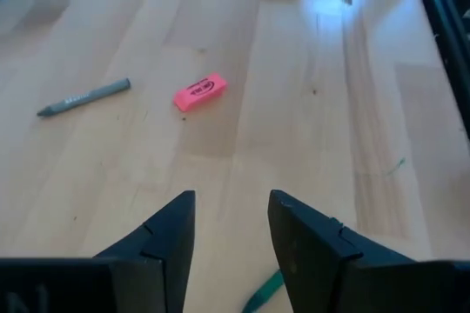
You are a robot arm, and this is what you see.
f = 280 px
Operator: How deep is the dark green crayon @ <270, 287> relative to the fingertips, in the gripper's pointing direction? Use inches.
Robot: Along the gripper's pointing direction, the dark green crayon @ <270, 287> lies ahead of the fingertips by 1.7 inches.
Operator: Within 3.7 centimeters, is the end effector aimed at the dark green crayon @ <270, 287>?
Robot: No.
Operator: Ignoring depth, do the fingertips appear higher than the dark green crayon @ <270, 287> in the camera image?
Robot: Yes.
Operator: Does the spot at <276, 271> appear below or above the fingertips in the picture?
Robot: In the picture, the spot at <276, 271> is below the fingertips.
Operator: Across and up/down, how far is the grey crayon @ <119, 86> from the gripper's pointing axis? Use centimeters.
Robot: The in-plane displacement from the gripper axis to the grey crayon @ <119, 86> amounts to 9.5 centimeters to the left and 2.9 centimeters up.
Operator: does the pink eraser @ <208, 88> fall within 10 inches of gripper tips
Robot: Yes.
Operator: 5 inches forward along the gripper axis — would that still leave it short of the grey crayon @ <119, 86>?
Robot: Yes.
